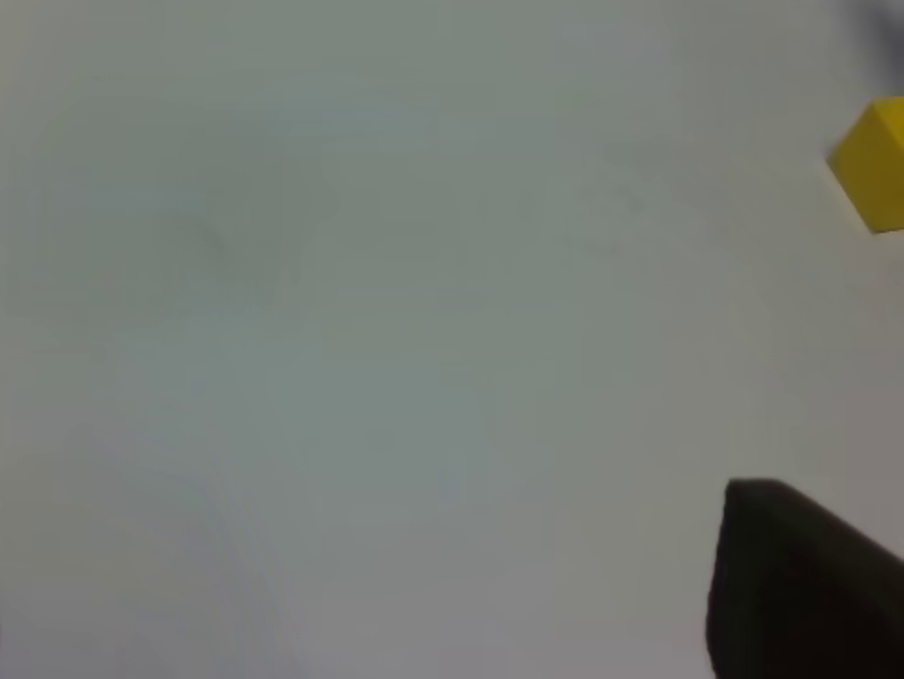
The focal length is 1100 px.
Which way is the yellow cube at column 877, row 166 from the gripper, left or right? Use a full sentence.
To line up with the yellow cube at column 877, row 166, the gripper must shift right.
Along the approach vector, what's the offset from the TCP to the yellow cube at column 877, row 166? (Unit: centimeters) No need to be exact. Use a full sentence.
The approach depth from the fingertips to the yellow cube at column 877, row 166 is about 30 centimeters.
